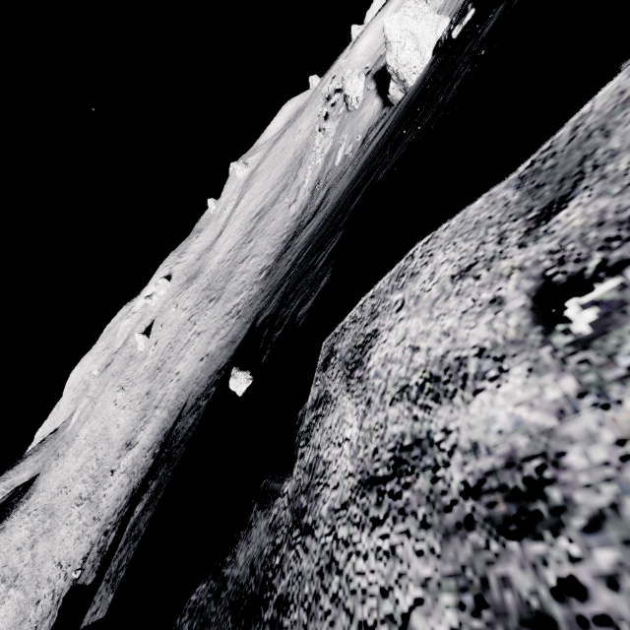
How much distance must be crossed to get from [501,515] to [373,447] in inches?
23.9

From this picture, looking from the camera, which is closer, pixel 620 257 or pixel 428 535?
pixel 620 257

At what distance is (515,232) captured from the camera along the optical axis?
1.29 meters

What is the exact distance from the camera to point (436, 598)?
2.97 feet

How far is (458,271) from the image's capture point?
4.75 feet

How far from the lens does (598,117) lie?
1204 mm

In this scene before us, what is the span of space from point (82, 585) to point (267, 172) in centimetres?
5000

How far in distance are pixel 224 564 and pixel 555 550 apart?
238 cm

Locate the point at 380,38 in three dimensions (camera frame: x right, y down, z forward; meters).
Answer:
(6.12, -25.83, 29.47)

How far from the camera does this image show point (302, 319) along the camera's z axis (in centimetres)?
675

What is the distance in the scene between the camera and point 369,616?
106 cm

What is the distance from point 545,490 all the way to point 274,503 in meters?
1.75

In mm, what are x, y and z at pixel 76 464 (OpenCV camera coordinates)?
(-36375, 22725, 48000)

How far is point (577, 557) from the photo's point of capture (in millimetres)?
707

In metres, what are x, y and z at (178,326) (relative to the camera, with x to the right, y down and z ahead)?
(-19.26, 1.60, 44.50)

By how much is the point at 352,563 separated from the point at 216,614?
1.45 metres

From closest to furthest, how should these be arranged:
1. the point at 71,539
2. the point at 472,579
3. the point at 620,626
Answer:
the point at 620,626, the point at 472,579, the point at 71,539

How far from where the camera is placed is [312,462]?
1876 mm

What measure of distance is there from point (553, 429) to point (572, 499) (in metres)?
0.17

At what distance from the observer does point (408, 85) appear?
48.4 ft

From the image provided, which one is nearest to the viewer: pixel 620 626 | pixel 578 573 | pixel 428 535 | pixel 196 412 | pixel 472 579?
pixel 620 626

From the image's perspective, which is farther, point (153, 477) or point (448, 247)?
point (153, 477)
